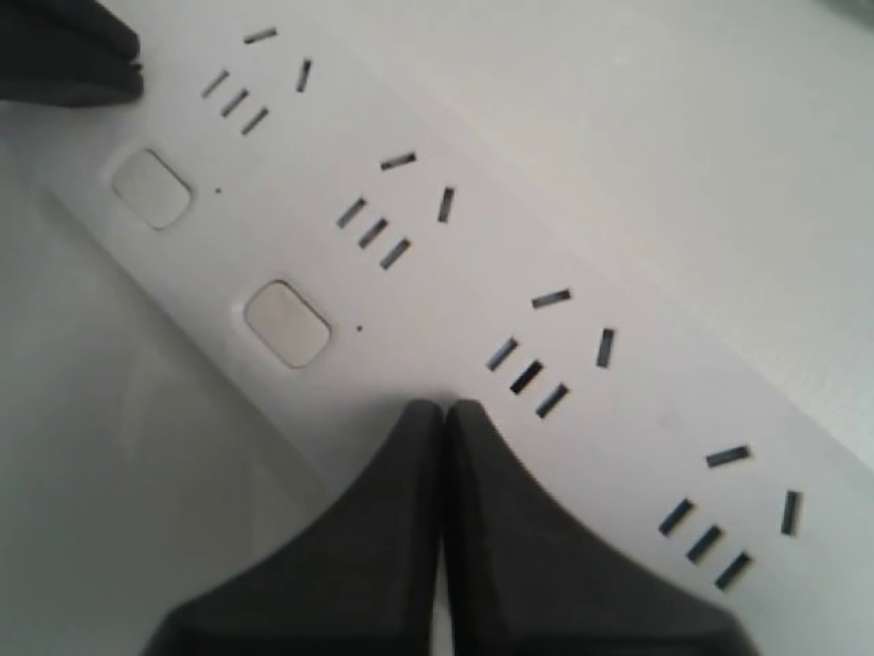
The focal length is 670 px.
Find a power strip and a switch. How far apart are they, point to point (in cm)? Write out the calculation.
Power strip: pixel (329, 192), depth: about 13.5 cm
Switch: pixel (287, 324), depth: about 13.2 cm
Offset in the image plane: about 2.8 cm
Depth offset = 13.5 - 13.2 = 0.3 cm
Total distance = sqrt(offset in the image plane^2 + depth offset^2) = sqrt(2.8^2 + 0.3^2) = 2.8 cm
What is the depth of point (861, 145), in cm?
13.8
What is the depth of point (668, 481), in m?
0.12
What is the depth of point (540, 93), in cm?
14.3
